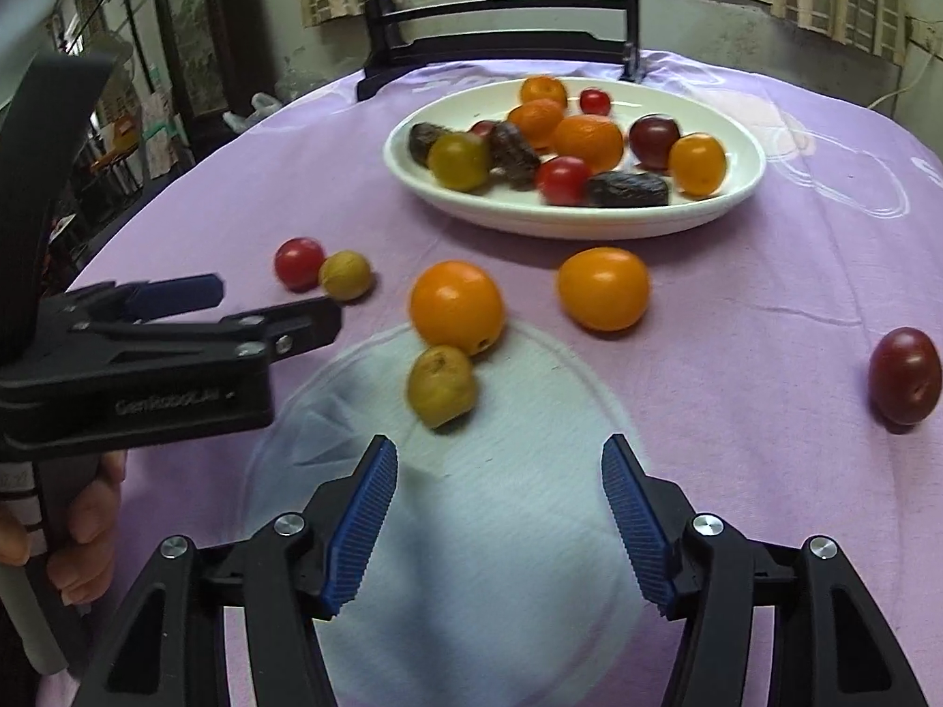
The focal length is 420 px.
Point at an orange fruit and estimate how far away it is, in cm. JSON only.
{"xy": [455, 304], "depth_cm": 15.7}
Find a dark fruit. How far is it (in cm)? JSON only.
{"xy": [655, 134], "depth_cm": 23.0}
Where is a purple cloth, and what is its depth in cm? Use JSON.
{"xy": [738, 384], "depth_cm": 15.1}
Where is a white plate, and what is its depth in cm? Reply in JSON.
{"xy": [504, 208], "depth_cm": 17.9}
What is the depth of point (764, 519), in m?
0.113
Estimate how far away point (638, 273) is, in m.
0.161
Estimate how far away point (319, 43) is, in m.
1.116
